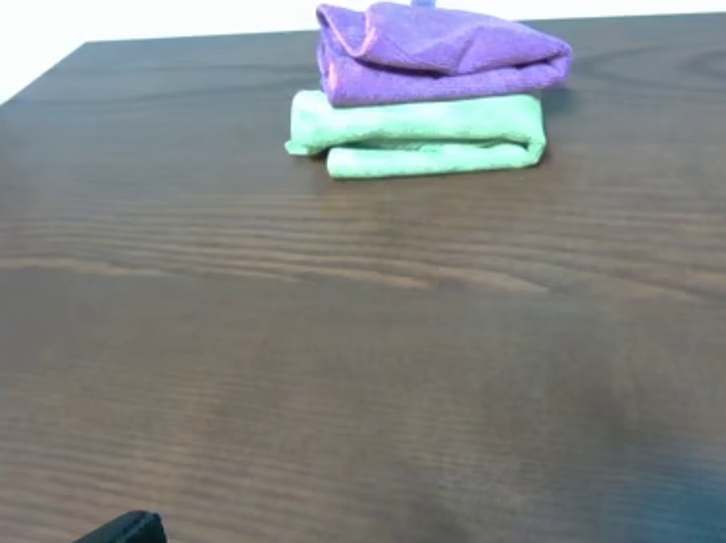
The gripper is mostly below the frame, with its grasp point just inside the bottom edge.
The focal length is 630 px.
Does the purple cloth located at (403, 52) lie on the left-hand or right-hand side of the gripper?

left

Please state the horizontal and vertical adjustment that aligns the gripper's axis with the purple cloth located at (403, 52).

left by 2.4 cm and up by 5.0 cm

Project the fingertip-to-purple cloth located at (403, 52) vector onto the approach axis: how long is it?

32.6 cm

